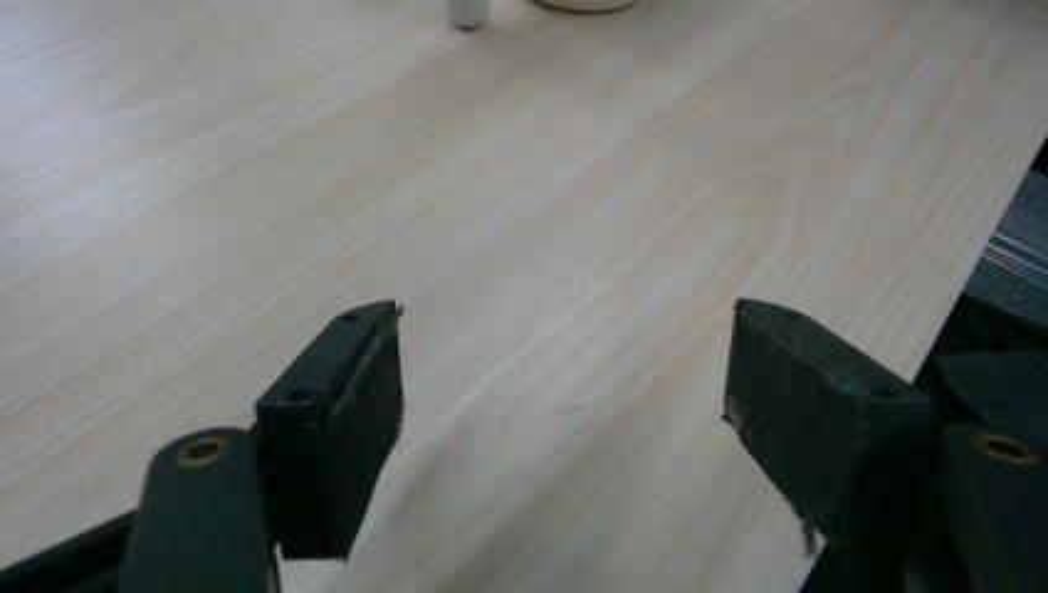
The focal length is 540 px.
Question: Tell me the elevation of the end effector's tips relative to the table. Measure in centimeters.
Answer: 2.4 centimeters

